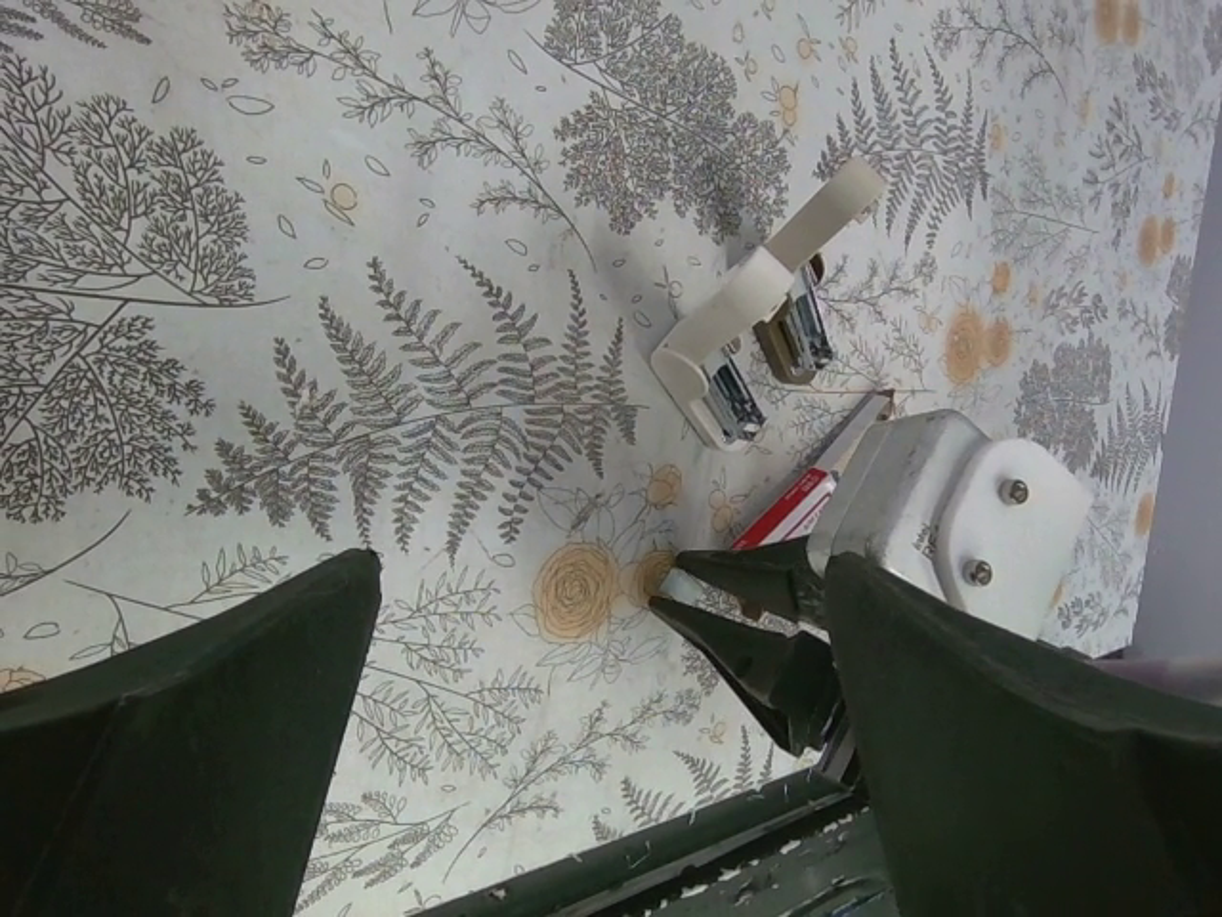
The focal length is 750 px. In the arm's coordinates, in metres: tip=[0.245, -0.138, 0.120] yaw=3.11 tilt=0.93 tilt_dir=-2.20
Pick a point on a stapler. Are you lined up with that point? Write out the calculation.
Stapler: pixel (694, 362)
Going straight down, the gripper lands at: (390, 484)
Gap right in the image ≈ 0.105 m
Gap up in the image ≈ 0.039 m
Image right, in the arm's axes = (cos(yaw), sin(yaw)) = (cos(3.11), sin(3.11)) = (-1.000, 0.032)
Image up, in the arm's axes = (-sin(yaw), cos(yaw)) = (-0.032, -1.000)
Move = gap right × image right + gap up × image up = 0.105 × (-1.000, 0.032) + 0.039 × (-0.032, -1.000) = (-0.106, -0.036) m
New position = tip + move = (0.245, -0.138) + (-0.106, -0.036) = (0.139, -0.174) m
Distance to move = √((-0.106)² + (-0.036)²) = 0.112 m
Lined up (within 0.02 m)? 0.112 ≥ 0.02, so no
